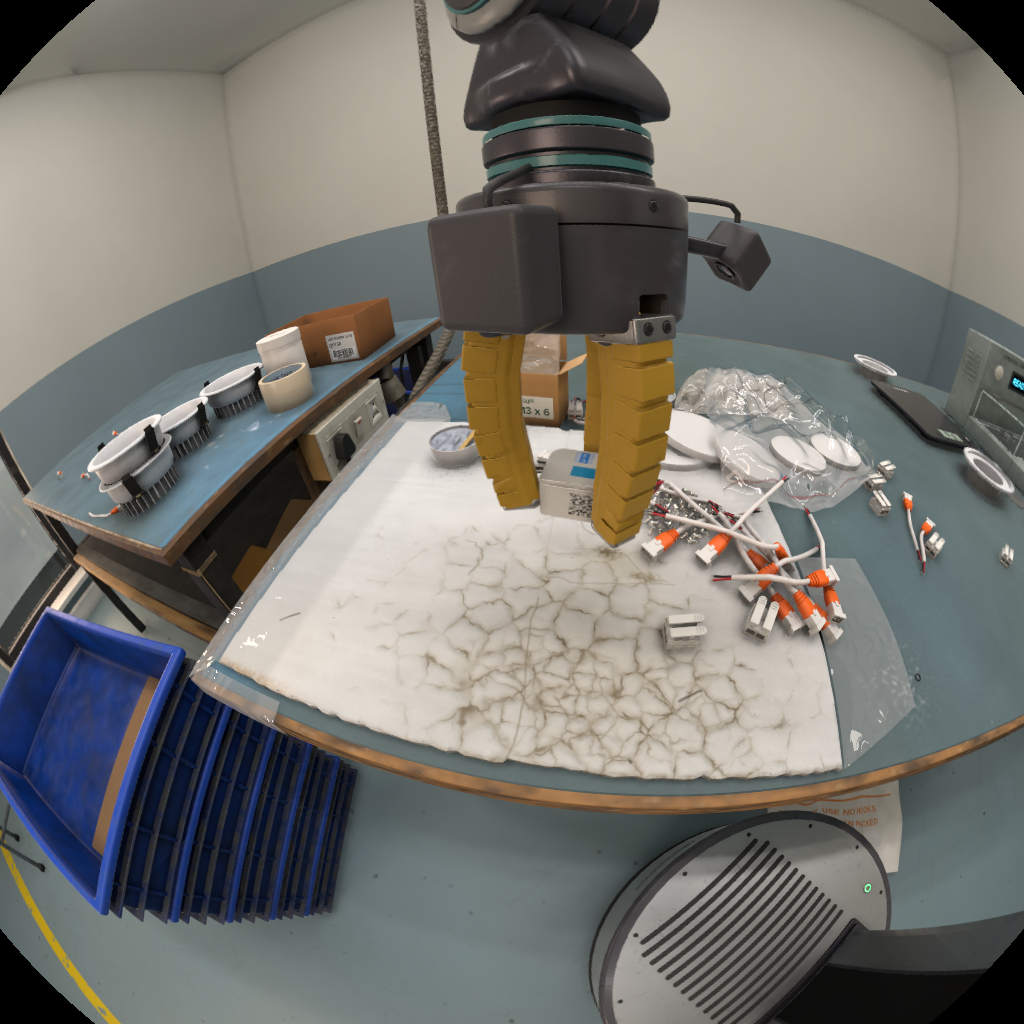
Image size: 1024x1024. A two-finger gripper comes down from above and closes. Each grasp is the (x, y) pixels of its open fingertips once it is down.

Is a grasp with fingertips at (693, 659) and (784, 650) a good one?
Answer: No

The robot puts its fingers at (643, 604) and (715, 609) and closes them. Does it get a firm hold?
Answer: No

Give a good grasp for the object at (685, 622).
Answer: [[678, 610], [682, 665]]

